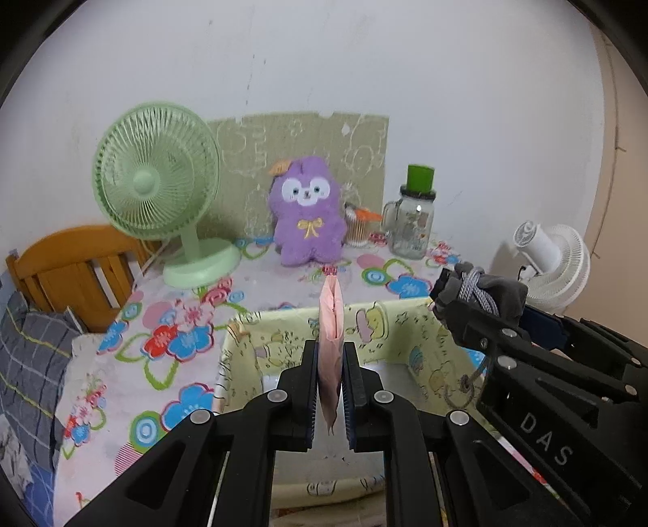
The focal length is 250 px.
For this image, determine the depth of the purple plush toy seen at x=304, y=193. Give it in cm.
44.3
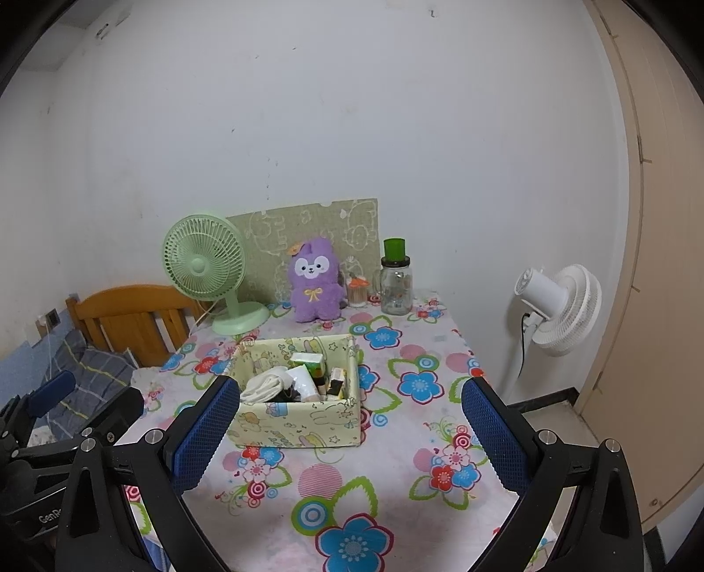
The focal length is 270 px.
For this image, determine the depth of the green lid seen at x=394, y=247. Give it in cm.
62.6
